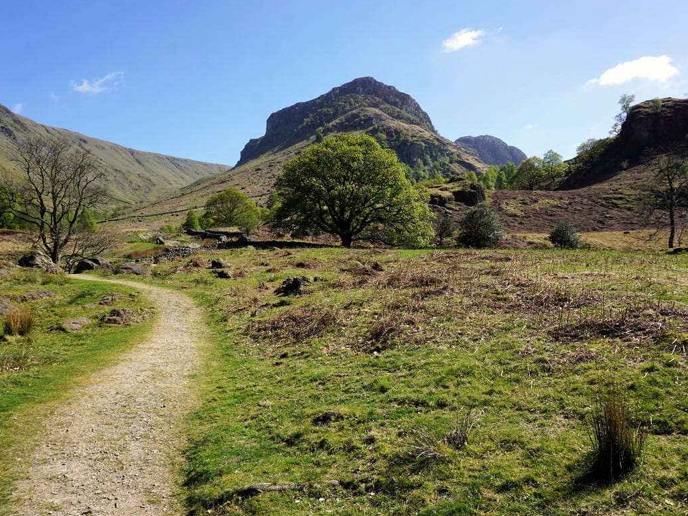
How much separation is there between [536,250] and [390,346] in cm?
2214

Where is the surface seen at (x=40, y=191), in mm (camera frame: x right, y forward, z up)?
(-29560, 34091, 6505)

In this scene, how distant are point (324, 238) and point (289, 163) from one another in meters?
14.6

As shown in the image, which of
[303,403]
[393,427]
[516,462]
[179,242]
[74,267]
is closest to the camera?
[516,462]

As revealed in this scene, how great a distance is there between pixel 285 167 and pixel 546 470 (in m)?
41.2

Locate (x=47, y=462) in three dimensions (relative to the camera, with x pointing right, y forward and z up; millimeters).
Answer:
(-6338, 7536, -4370)

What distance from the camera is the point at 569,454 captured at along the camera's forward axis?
19.0 ft

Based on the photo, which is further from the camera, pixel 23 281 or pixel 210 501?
pixel 23 281

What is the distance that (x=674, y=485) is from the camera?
4.72m

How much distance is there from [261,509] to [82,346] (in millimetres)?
12781

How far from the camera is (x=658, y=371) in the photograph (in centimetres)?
771

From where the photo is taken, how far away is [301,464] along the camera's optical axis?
704 centimetres

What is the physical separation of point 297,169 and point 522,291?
32399 millimetres

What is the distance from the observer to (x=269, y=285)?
24358 millimetres

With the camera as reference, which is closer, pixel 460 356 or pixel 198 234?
pixel 460 356

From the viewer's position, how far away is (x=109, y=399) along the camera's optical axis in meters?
10.4

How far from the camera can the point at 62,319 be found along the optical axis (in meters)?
17.2

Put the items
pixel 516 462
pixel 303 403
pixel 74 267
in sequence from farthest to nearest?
pixel 74 267 → pixel 303 403 → pixel 516 462

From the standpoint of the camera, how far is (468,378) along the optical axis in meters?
9.09

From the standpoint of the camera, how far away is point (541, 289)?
48.5 feet

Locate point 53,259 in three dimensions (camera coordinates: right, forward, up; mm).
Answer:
(-29345, 35453, -96)

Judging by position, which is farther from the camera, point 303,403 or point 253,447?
point 303,403

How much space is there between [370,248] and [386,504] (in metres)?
32.4
